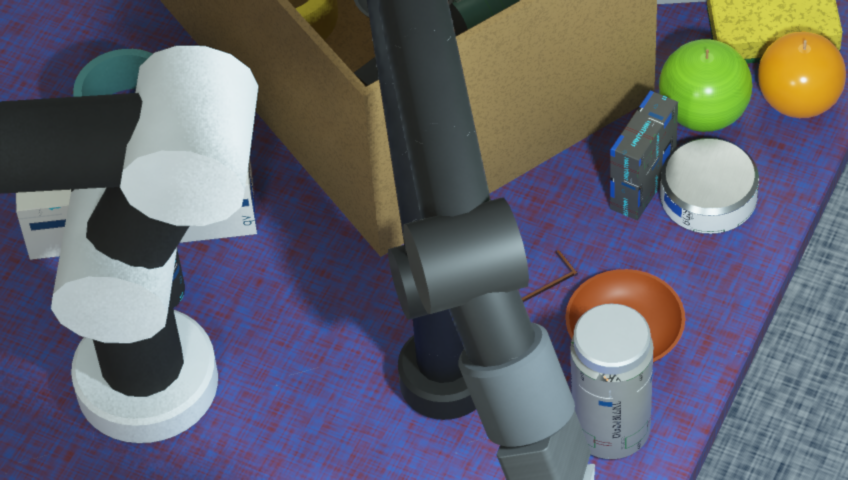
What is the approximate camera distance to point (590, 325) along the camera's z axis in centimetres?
211.9

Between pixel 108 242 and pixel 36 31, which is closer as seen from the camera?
pixel 108 242

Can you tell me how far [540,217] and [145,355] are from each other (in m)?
0.391

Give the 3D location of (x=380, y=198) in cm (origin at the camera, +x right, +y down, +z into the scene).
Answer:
(-3.7, -3.5, 228.1)

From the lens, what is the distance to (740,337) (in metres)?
2.274

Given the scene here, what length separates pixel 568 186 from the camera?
237.9 cm

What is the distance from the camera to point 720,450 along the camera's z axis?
3.202 metres

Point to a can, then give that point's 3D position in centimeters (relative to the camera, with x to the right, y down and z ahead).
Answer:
(709, 186), at (24.8, -4.6, 232.7)

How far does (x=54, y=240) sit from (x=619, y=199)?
495 mm

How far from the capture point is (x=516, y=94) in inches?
90.43

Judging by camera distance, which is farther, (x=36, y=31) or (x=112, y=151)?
(x=36, y=31)

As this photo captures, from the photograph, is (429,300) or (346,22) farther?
(346,22)

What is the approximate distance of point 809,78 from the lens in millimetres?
2357

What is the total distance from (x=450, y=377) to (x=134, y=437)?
0.879 feet

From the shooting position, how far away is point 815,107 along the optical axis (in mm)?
2373

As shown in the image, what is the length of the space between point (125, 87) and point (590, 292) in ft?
1.606

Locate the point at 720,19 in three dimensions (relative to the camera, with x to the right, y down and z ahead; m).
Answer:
(0.270, -0.201, 2.443)

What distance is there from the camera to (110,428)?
87.75 inches

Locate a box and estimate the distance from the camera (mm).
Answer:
[642,155], 2286 mm
